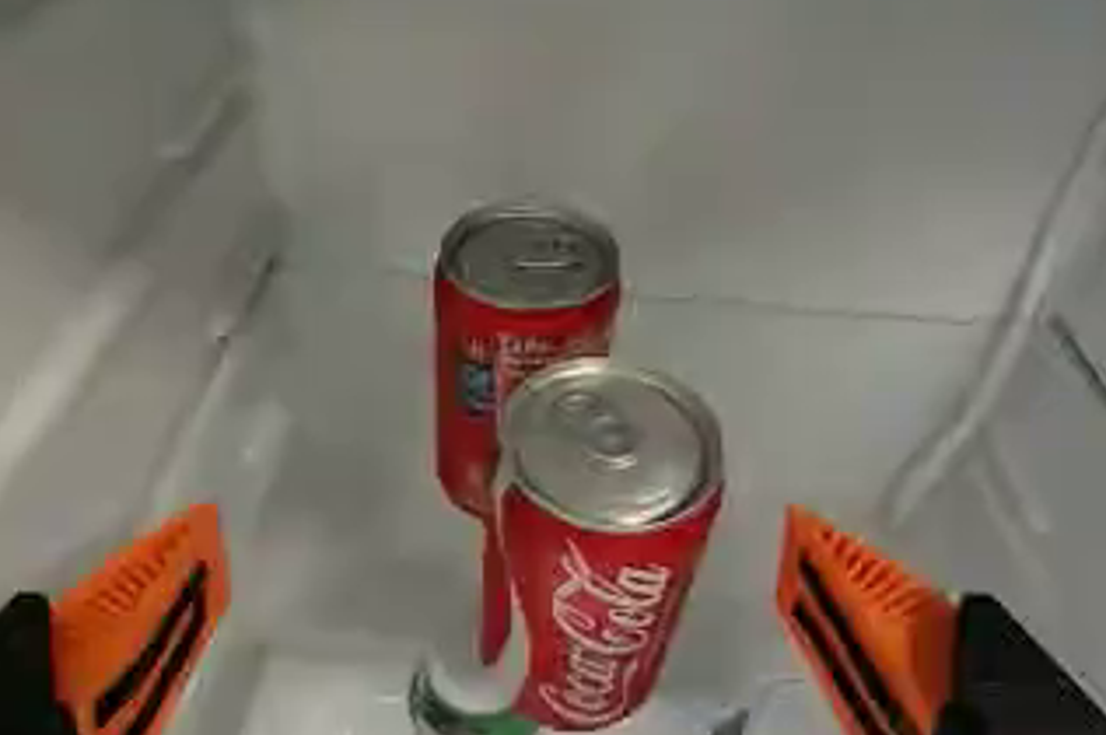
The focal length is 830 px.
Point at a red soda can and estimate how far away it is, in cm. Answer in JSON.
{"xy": [614, 460], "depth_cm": 19.6}
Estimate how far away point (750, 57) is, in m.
0.35
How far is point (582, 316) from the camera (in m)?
0.24
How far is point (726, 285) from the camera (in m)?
0.42
